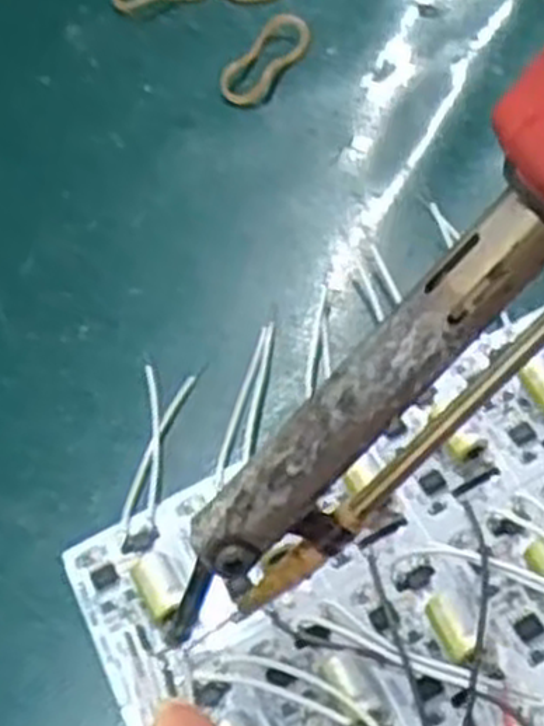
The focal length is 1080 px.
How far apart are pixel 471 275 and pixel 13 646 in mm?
124

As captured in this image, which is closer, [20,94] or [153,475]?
[153,475]

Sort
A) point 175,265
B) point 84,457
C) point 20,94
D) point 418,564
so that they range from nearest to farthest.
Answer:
point 418,564
point 84,457
point 175,265
point 20,94

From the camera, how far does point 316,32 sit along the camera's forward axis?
32.2cm

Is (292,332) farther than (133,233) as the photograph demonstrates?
No

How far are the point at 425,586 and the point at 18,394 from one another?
10.6 centimetres

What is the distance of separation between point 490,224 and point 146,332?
4.77 inches

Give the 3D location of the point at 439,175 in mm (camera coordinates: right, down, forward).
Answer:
(44, -50, 282)

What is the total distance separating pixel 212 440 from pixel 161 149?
9.6cm

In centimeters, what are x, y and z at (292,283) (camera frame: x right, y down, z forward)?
(0.5, -2.0, 27.0)

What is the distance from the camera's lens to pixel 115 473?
24.7 cm

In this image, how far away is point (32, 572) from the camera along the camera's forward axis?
23.5cm

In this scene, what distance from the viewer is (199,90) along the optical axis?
12.30 inches

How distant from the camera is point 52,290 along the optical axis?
278mm

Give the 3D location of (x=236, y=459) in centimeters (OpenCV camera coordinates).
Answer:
(-0.8, 2.1, 24.3)

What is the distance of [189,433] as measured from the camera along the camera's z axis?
9.80 inches

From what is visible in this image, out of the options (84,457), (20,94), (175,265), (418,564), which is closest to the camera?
(418,564)

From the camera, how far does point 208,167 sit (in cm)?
29.6

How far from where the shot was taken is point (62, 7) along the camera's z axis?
345 millimetres

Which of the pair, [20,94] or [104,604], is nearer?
[104,604]

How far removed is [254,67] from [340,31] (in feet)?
0.101

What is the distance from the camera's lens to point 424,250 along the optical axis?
26.9 centimetres
